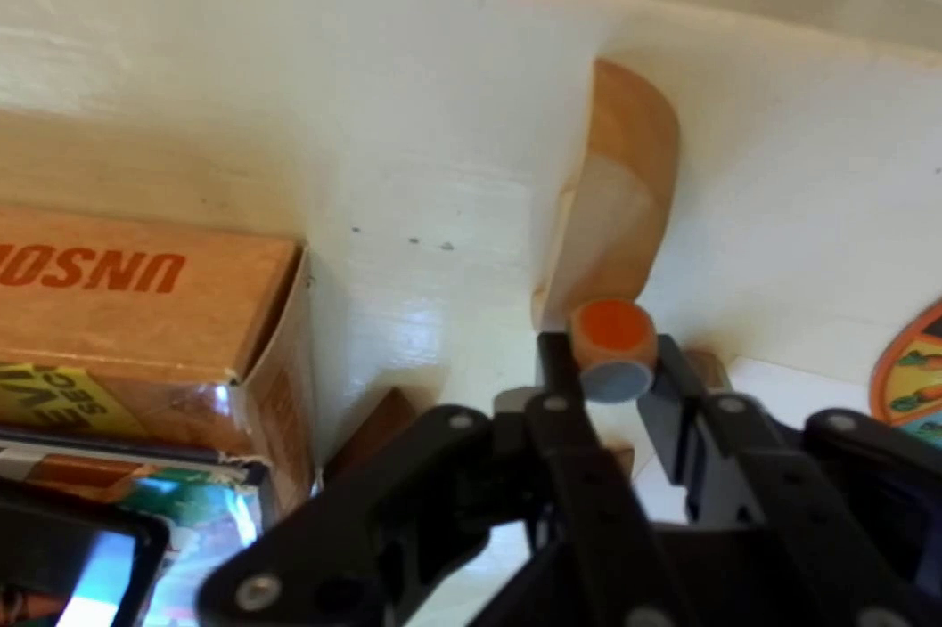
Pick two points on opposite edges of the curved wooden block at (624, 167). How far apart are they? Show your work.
Physical span: about 5.2 cm
Edge pixels: (589, 300), (647, 81)
Apparent span = sqrt((647 - 589)^2 + (300 - 81)^2) = 227 px
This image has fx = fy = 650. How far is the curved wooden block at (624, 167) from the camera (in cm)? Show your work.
Distance from the camera = focal length * physical span / apparent span = 650 * 5.2 / 227 = 14.9 cm
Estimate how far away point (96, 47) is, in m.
0.146
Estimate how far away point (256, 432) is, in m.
0.157
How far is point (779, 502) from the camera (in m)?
0.092
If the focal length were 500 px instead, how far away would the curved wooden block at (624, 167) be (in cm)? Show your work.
Distance from the camera = focal length * physical span / apparent span = 500 * 5.2 / 227 = 11.5 cm
